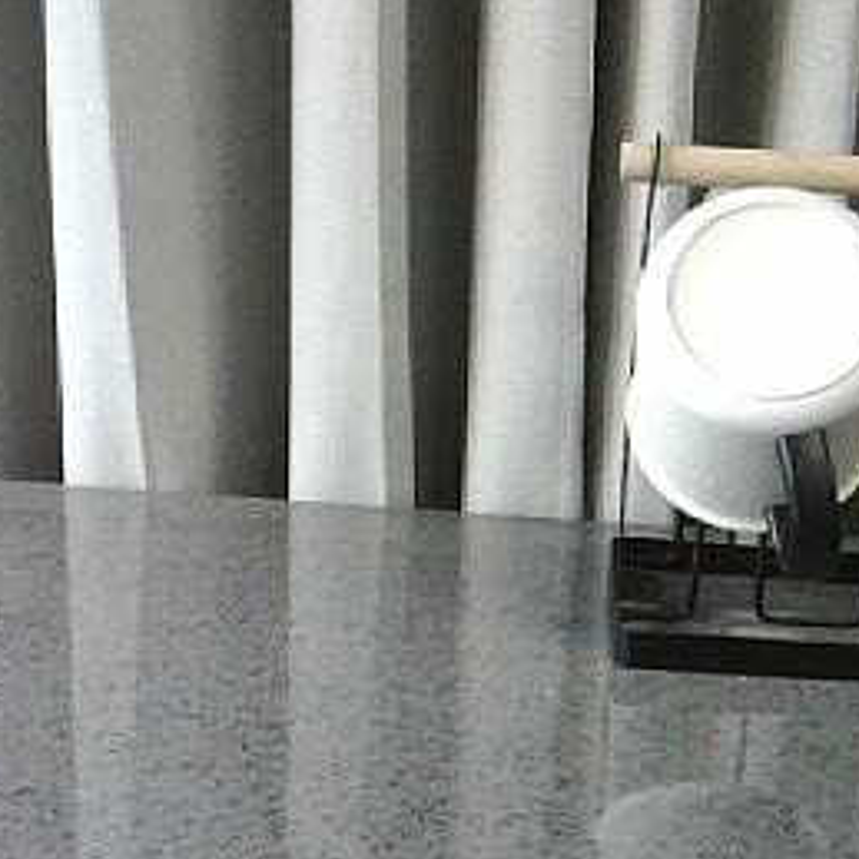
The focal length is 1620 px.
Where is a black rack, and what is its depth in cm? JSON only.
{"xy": [698, 598], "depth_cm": 64.7}
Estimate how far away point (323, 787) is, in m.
0.470
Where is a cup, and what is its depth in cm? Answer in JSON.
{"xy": [771, 300], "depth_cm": 51.3}
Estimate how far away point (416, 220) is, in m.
0.745
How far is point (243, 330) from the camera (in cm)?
77.1
